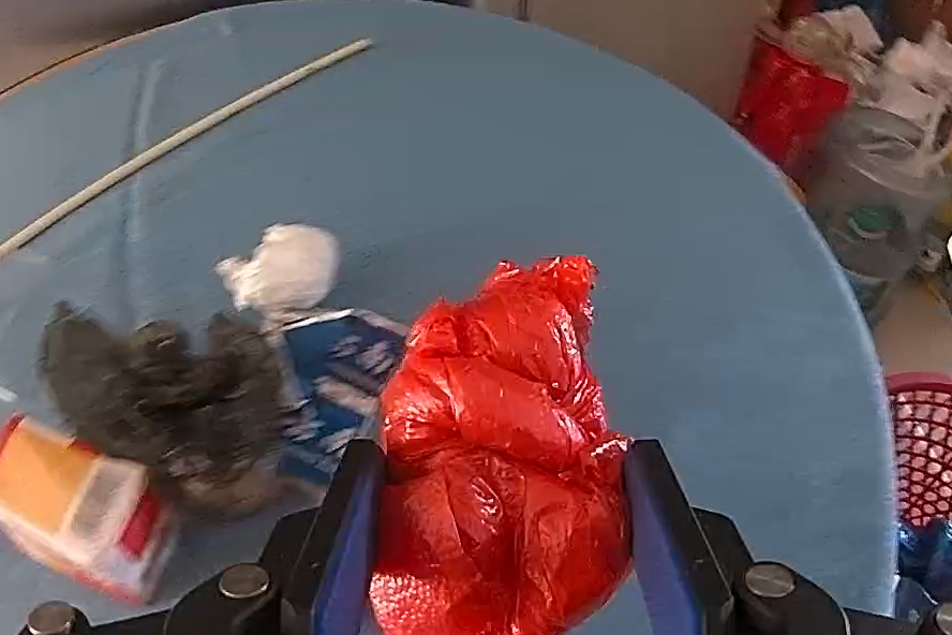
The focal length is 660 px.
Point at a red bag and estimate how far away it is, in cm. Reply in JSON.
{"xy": [500, 507], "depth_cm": 10.6}
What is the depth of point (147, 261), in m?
0.37
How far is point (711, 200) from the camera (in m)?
0.42
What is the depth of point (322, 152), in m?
0.45
